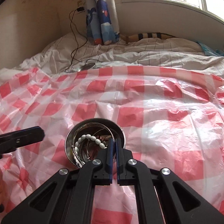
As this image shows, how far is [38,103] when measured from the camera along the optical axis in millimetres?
310

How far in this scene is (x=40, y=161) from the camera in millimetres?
170

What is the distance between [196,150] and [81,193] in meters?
0.188

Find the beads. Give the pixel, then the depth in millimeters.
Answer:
[91,138], 170 millimeters

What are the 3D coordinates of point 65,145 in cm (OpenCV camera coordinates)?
(-7.3, 5.3, 15.1)

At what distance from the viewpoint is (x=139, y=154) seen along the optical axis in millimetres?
165

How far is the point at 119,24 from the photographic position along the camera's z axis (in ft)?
2.091

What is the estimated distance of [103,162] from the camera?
3.22 inches

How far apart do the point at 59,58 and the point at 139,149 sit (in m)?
0.677

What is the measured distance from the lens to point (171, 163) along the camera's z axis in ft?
0.431

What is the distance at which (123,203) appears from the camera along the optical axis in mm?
107

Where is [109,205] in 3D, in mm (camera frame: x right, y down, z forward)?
(-5, 134, 108)

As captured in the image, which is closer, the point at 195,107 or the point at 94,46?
the point at 195,107

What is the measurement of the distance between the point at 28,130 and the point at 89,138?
3.94 inches

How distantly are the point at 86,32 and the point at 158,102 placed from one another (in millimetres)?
846

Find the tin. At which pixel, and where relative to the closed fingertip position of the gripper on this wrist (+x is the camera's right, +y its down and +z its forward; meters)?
(69,139), offset (-0.075, 0.005, 0.034)

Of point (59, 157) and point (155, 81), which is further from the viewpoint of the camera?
point (155, 81)

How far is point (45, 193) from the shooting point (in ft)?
0.141

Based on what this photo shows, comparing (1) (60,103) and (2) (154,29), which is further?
(2) (154,29)
